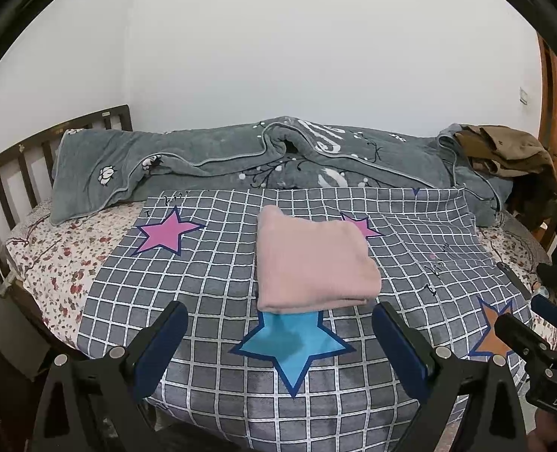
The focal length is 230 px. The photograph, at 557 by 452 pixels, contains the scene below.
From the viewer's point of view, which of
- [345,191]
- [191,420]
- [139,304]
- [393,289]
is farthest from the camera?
[345,191]

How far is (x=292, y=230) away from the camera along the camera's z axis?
0.453 meters

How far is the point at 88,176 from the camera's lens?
57.9 cm

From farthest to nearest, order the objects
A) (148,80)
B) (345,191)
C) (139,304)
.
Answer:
(148,80) → (345,191) → (139,304)

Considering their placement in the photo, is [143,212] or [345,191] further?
[345,191]

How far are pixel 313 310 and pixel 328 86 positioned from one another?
92.3cm

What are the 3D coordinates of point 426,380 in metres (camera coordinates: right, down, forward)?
(0.050, 0.051, 0.052)

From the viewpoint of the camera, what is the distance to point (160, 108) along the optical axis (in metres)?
0.967

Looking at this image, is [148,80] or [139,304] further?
[148,80]

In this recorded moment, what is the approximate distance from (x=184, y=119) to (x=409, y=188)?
1.030 metres

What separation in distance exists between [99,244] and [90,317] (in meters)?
0.225

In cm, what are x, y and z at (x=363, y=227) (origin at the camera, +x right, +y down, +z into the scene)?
(21.8, 0.1, 56.8)

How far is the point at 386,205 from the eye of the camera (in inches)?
24.97

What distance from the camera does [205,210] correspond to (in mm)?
576

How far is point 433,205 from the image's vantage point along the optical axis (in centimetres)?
60.8

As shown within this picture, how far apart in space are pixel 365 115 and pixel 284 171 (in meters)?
0.552

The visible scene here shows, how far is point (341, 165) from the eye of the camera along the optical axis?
0.673 metres

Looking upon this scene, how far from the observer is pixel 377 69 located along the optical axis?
2.574 feet

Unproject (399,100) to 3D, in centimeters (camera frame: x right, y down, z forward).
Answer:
(54.2, -57.9, 83.5)

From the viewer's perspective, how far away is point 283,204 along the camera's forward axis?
2.094 ft

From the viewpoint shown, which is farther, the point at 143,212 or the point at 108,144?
the point at 108,144

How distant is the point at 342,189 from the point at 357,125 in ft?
1.547

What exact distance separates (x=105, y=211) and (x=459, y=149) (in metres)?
1.218
